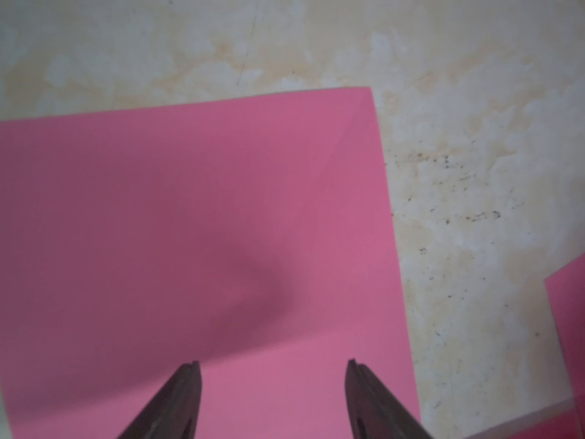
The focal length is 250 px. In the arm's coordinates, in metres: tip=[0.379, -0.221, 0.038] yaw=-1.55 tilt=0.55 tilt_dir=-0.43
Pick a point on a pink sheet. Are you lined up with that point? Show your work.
Pink sheet: pixel (168, 235)
Spot straight below the gripper: (251, 341)
Gap right in the picture ≈ -0.037 m
Gap up in the picture ≈ 0.048 m
Picture right, in the arm's axes = (cos(yaw), sin(yaw)) = (cos(-1.55), sin(-1.55)) = (0.021, -1.000)
Picture up, in the arm's axes = (-sin(yaw), cos(yaw)) = (1.000, 0.021)
Move = gap right × picture right + gap up × picture up = -0.037 × (0.021, -1.000) + 0.048 × (1.000, 0.021) = (0.047, 0.038) m
New position = tip + move = (0.379, -0.221) + (0.047, 0.038) = (0.426, -0.183) m
Distance to move = √(0.047² + 0.038²) = 0.060 m
Lined up (within 0.02 m)? 0.060 ≥ 0.02, so no
